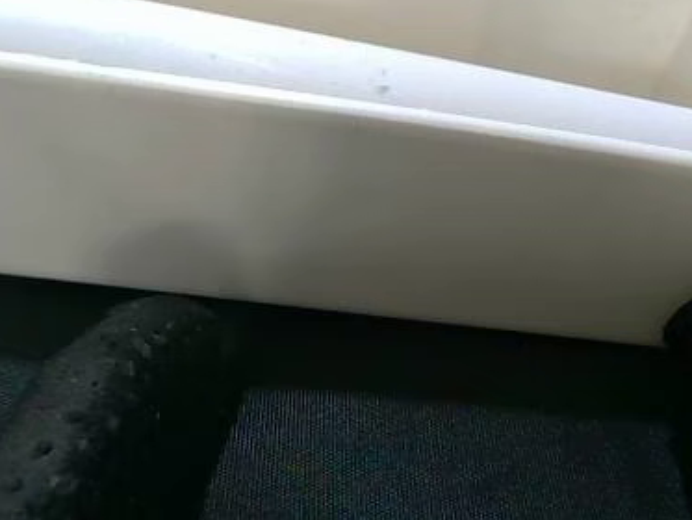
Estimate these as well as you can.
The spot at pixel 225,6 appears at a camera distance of 0.13 m.
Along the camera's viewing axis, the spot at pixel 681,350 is 0.09 m out.
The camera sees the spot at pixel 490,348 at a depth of 0.11 m.
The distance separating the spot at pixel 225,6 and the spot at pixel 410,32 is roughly 0.03 m.
